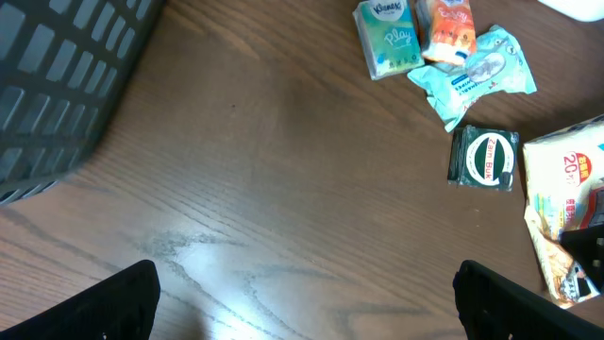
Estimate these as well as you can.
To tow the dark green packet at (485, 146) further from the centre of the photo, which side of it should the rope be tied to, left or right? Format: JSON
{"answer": "right"}
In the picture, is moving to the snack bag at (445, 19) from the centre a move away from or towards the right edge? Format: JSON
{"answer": "towards"}
